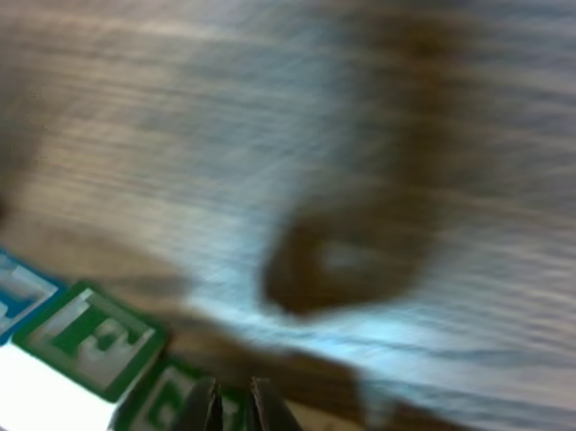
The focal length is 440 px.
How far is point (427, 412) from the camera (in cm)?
10.8
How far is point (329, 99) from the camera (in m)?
0.084
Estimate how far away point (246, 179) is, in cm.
9.6
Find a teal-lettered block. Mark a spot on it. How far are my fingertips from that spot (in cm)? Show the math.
Where the fingertips would meet: at (230, 402), depth ~ 9.5 cm
Teal-lettered block: at (87, 349), depth ~ 10.8 cm
Forward = object depth - fingertip depth = 10.8 - 9.5 = 1.3 cm
Right of the fingertips ~ -3.5 cm
Down from the fingertips ~ -0.8 cm
Straight-line distance = sqrt(forward**2 + right**2 + down**2) = sqrt(1.3**2 + (-3.5)**2 + (-0.8)**2) = 3.8 cm
